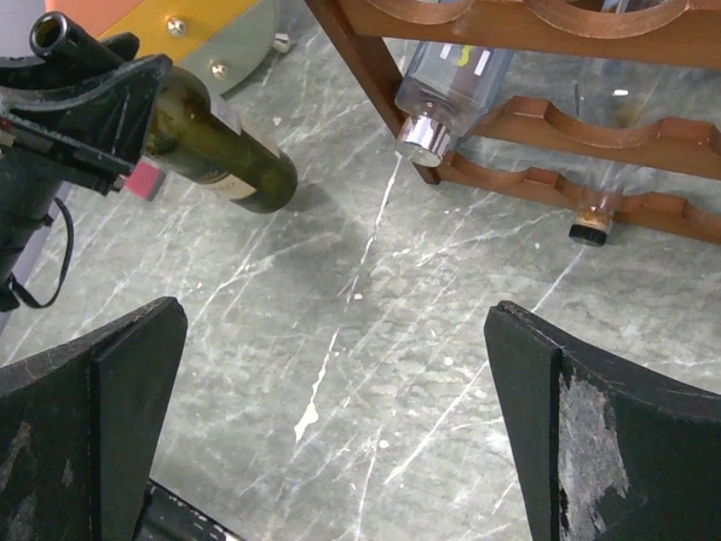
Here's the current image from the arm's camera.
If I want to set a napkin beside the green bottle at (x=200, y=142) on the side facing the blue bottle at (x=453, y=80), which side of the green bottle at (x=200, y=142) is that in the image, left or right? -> right
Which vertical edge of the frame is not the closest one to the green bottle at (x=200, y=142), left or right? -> right
